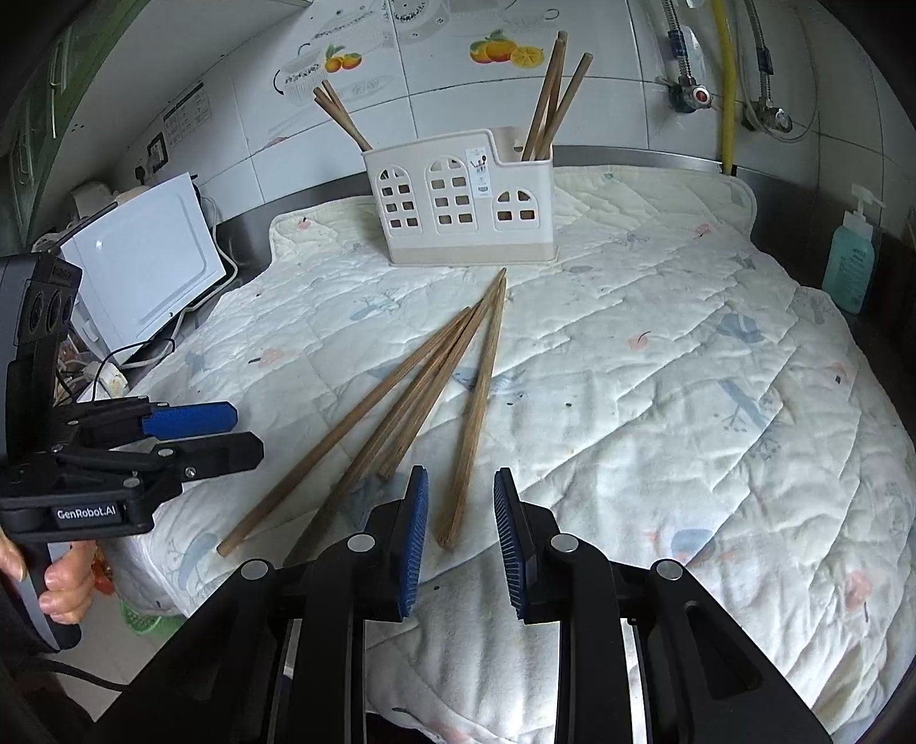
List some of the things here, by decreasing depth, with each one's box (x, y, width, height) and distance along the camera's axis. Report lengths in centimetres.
- white plastic basket: [364, 127, 192, 139]; 30.8 cm
- wooden chopstick: [314, 88, 58, 64]; 26.7 cm
- wooden chopstick: [377, 268, 129, 212]; 19.2 cm

